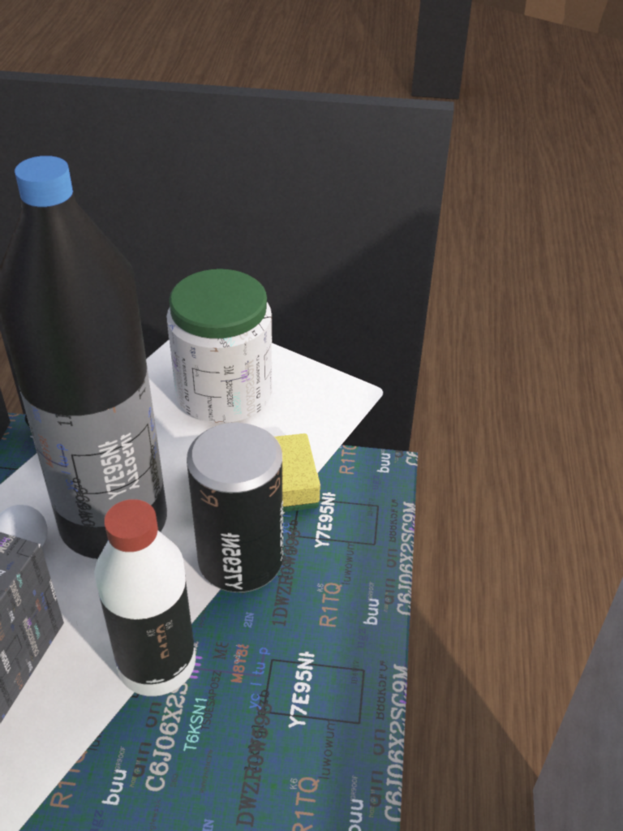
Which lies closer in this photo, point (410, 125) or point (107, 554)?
point (107, 554)

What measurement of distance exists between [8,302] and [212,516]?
196 mm

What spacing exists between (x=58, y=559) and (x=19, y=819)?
7.88 inches

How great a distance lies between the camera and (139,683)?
62.1 centimetres

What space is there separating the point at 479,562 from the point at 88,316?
108.5cm

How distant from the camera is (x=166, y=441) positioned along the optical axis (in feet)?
2.648

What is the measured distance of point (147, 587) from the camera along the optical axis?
0.554 m

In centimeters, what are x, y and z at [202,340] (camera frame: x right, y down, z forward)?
(-9.0, -6.2, 75.8)

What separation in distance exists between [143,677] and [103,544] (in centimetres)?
12.5

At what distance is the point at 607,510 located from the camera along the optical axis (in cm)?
160.0

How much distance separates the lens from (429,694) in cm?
134.0

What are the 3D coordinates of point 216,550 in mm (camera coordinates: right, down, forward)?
(-68, 97, 658)

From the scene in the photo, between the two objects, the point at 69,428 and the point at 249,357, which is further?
the point at 249,357

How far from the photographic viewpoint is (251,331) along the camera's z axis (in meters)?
0.767

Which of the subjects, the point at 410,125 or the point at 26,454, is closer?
the point at 26,454

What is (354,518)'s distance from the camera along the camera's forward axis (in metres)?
0.748

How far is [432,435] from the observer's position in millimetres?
1725
